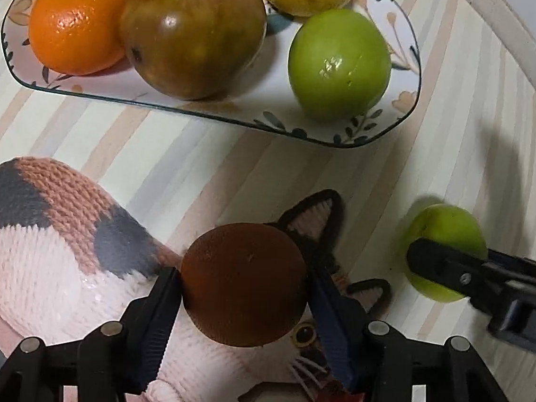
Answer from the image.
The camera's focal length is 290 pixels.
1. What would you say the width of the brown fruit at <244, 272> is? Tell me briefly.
Somewhere near 1.9 inches.
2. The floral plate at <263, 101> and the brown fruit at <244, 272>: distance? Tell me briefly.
Close to 3.6 inches.
